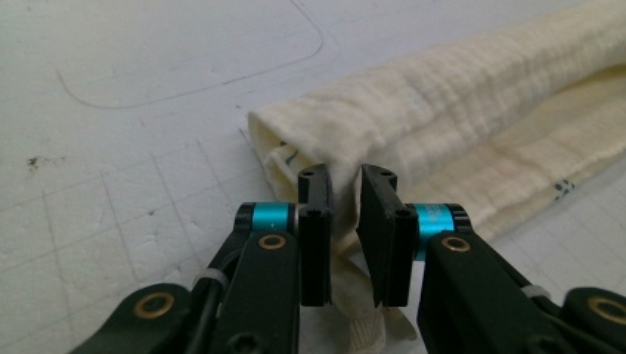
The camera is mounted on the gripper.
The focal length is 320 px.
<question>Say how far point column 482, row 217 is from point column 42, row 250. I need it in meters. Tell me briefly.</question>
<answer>Measured in 3D, the distance from point column 482, row 217 to point column 42, row 250 is 0.162m.</answer>
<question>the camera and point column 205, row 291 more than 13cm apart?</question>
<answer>no</answer>
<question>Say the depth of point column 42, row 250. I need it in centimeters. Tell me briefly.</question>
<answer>In camera coordinates, point column 42, row 250 has a depth of 10.7cm.</answer>
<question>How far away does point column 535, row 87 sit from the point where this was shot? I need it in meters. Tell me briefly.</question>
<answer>The estimated depth of point column 535, row 87 from the camera is 0.168m.</answer>
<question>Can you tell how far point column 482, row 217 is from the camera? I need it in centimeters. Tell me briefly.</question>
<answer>Point column 482, row 217 appears at a camera distance of 13.0cm.</answer>
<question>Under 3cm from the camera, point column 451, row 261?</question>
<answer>no</answer>
